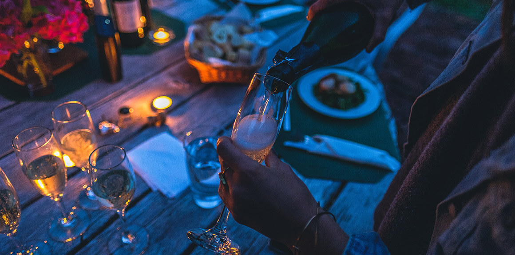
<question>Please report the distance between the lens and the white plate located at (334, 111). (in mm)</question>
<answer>The white plate located at (334, 111) sits about 845 mm away.</answer>
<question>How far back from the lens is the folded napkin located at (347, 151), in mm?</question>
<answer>The folded napkin located at (347, 151) sits about 741 mm away.</answer>
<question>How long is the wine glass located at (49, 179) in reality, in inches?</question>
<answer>It measures roughly 7.1 in.</answer>
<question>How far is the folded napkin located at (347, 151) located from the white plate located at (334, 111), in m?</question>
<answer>~0.134 m</answer>
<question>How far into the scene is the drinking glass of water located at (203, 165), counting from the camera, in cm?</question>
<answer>61.7 cm or so.</answer>
